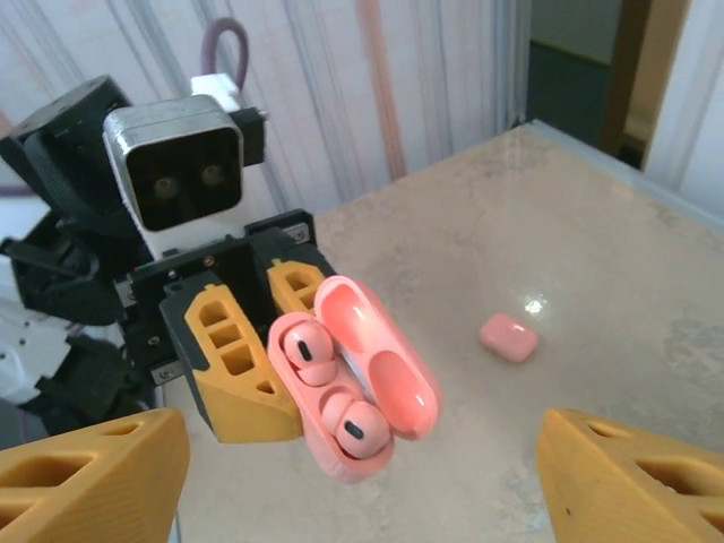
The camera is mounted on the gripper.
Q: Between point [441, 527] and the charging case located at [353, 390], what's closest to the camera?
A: the charging case located at [353, 390]
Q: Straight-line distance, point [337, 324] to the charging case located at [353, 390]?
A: 2.3 cm
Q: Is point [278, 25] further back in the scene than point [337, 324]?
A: yes
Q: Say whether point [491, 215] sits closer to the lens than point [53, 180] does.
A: no
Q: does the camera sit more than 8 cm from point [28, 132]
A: yes
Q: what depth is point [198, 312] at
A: 16.8 cm
